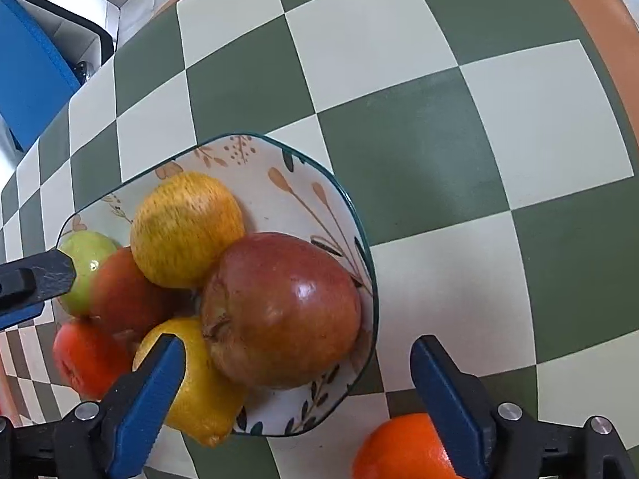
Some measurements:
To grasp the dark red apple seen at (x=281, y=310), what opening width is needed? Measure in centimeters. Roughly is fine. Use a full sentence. Edge to edge, the dark red apple seen at (x=281, y=310) spans 6 cm.
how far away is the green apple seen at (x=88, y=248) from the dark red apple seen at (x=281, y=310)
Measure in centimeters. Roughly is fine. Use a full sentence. The real-world distance between the dark red apple seen at (x=281, y=310) and the green apple seen at (x=88, y=248) is approximately 15 cm.
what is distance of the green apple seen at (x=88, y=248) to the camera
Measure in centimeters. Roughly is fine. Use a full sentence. From the lens, the green apple seen at (x=88, y=248) is about 20 cm away.
